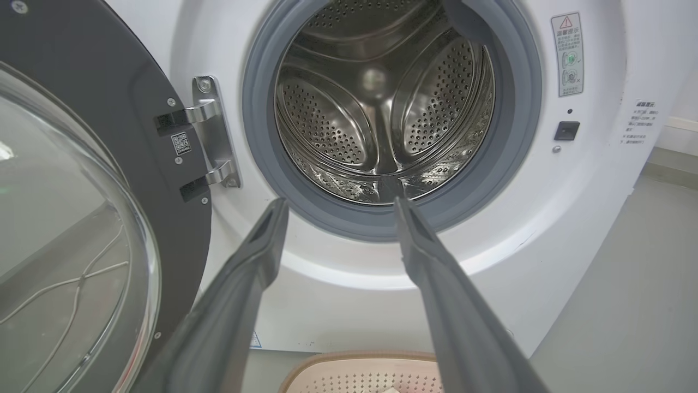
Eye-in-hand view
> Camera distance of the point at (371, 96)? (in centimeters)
approximately 66.2 centimeters
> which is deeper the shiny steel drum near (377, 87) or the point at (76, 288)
the shiny steel drum near (377, 87)
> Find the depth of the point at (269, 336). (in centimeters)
approximately 52.1 centimeters
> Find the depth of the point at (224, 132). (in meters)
approximately 0.330 meters
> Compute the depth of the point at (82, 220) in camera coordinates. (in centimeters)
approximately 21.1 centimeters
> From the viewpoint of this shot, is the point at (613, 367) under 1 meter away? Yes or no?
yes
